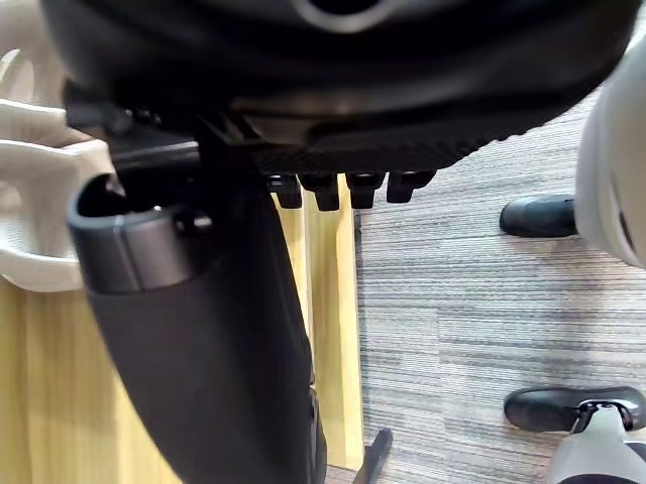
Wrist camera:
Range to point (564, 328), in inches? Approximately 19.5 in
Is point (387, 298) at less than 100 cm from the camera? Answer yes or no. Yes
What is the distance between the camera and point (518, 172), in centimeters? Approximately 52.9 cm
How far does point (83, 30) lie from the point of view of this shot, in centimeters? Approximately 4.1 cm
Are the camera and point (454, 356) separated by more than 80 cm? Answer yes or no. No
